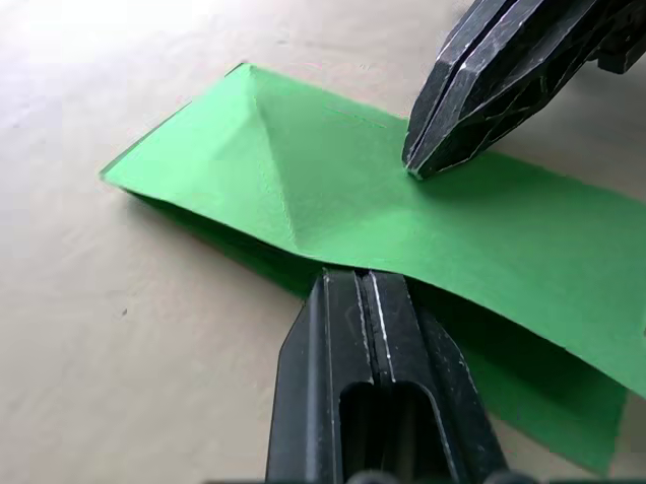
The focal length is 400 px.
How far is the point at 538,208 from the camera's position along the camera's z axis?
4.33 inches

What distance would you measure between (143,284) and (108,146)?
60mm

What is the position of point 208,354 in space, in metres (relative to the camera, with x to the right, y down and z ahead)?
(-0.026, 0.026, 0.092)

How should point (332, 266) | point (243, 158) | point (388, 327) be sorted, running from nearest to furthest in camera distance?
point (388, 327) < point (332, 266) < point (243, 158)

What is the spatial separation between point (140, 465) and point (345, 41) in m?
0.164

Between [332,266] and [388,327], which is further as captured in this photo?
[332,266]

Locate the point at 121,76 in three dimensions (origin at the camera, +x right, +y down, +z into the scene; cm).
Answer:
(-8.2, -6.7, 16.0)

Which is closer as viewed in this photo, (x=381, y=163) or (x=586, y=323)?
(x=586, y=323)

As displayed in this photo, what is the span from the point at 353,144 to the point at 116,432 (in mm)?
97

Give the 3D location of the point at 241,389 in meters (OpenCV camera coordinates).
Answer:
(-0.018, 0.032, 0.087)

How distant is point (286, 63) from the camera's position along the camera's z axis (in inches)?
6.28

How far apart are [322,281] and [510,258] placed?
0.049 metres

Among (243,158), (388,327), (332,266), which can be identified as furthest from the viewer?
(243,158)

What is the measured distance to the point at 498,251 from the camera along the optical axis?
98 millimetres

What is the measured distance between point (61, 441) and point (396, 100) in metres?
0.136

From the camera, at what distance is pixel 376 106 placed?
0.459 ft

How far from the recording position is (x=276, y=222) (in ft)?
0.338

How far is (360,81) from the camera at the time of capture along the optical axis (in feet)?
0.495

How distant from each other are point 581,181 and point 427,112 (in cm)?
5.1

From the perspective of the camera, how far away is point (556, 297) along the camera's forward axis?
88mm

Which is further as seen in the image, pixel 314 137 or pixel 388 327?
pixel 314 137

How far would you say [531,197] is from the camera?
4.46 inches

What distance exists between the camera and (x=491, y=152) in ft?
0.414
